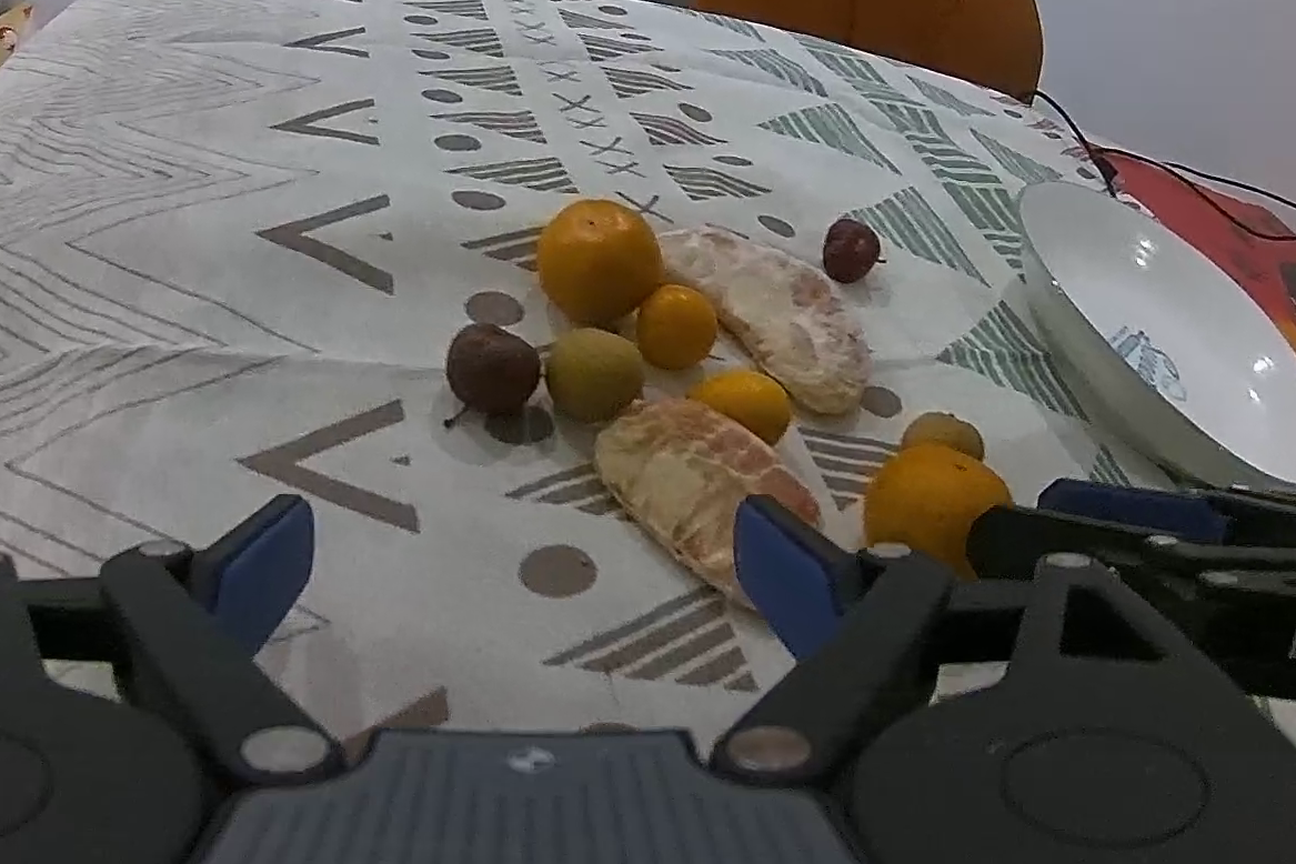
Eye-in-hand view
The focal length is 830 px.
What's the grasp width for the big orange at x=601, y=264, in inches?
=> approx. 1.5in
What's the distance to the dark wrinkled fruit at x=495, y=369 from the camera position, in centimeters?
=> approx. 21.7cm
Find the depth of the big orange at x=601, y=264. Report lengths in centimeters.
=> approx. 24.8cm
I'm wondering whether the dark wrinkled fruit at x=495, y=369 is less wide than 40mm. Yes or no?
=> yes
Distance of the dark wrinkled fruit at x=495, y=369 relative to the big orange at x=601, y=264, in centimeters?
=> approx. 5.2cm
